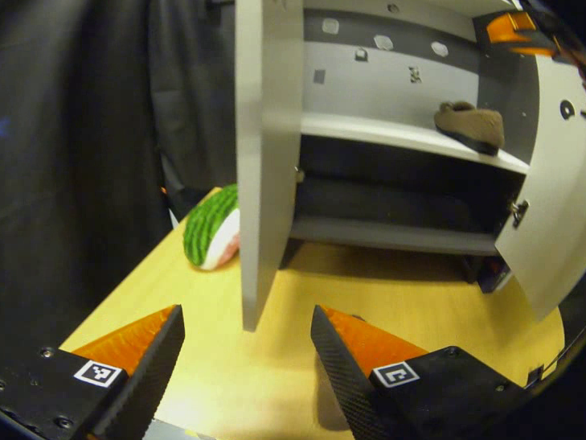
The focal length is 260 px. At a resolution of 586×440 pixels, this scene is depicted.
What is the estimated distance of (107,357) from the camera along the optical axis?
0.07 meters

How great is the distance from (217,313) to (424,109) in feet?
2.23

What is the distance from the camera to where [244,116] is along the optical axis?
141mm

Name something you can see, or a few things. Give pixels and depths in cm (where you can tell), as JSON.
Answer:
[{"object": "brown shoe", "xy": [470, 126]}, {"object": "yellow wooden table", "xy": [409, 312], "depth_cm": 41.1}, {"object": "white shelf", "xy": [402, 137], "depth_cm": 33.1}]

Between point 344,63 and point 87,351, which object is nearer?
point 87,351

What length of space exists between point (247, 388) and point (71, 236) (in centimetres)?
49.8

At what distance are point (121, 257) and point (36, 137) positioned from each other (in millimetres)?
433

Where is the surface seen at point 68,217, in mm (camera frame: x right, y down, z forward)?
(-474, 4, 395)

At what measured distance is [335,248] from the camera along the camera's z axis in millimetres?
562

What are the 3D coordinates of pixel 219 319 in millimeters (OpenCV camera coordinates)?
(-116, 190, 384)

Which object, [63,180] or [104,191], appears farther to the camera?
[104,191]

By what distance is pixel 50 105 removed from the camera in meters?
0.27

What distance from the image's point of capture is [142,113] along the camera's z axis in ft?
1.78

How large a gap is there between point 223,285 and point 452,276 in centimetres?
49.6

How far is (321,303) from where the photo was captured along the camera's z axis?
0.43 m

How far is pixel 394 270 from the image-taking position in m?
0.51

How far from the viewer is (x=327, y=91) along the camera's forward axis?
541mm

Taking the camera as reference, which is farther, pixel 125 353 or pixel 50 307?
pixel 50 307
